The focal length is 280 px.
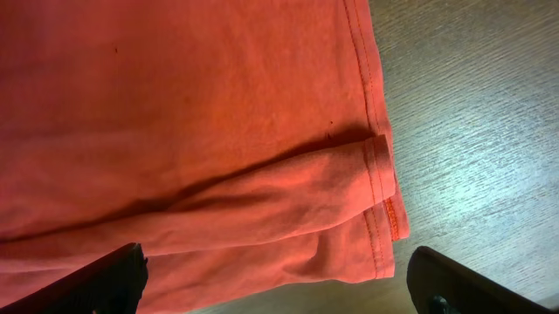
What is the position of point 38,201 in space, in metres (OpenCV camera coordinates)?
(-0.187, 0.036, 0.220)

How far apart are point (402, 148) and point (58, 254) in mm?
278

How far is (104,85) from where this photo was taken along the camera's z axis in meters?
0.199

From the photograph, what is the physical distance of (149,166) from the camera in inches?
8.37

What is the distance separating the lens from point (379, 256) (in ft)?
0.730

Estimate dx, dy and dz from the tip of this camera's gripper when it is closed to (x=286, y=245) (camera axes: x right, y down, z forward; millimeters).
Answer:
(8, 37, 133)

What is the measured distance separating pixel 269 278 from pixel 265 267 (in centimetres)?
1.2

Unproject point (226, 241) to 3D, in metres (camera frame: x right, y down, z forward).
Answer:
(-0.038, 0.065, 0.216)

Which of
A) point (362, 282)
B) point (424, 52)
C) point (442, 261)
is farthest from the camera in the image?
point (362, 282)

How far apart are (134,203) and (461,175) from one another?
0.833 ft

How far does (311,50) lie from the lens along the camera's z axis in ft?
0.630

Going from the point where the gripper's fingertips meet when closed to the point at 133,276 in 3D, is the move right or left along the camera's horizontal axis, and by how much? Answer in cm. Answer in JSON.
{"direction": "left", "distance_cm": 4.5}

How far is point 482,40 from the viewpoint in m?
0.191

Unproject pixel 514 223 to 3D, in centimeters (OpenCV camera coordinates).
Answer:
(19.2, 5.5, 22.7)

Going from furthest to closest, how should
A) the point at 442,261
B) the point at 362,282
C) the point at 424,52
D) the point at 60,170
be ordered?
the point at 362,282 → the point at 60,170 → the point at 424,52 → the point at 442,261

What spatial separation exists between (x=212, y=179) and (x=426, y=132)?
0.533 feet

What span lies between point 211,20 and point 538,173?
0.266 metres

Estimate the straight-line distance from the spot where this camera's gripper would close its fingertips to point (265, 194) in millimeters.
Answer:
116

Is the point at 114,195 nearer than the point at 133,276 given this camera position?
No

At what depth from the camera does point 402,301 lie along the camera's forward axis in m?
0.247

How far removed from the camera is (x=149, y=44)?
192 millimetres

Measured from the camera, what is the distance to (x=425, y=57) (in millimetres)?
194

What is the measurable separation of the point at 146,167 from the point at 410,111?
200 mm

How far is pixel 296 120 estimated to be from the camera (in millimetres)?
204

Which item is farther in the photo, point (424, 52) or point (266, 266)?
point (266, 266)

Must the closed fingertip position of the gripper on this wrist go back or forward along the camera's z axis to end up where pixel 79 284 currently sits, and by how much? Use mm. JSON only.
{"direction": "back", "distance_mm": 30}

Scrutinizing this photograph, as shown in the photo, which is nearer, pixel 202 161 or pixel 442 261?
pixel 442 261
